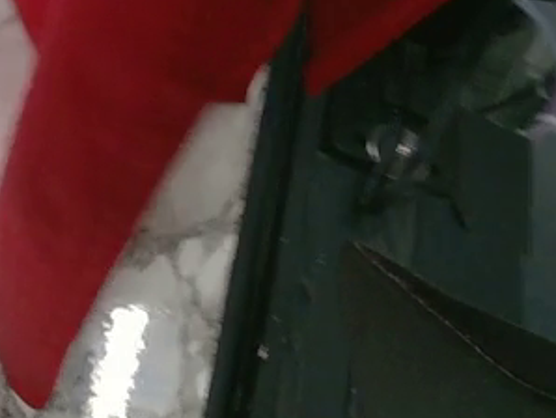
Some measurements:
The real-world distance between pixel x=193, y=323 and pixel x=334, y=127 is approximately 116 mm.
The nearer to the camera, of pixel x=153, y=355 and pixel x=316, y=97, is pixel x=153, y=355.
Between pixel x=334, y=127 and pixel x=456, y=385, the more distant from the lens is pixel x=334, y=127.
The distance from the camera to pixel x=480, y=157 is 377 mm.
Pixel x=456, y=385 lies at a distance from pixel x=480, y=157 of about 293 mm.
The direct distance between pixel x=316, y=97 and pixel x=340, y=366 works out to 123 mm.
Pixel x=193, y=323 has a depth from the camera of 278 mm.
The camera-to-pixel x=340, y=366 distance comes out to 303 mm.
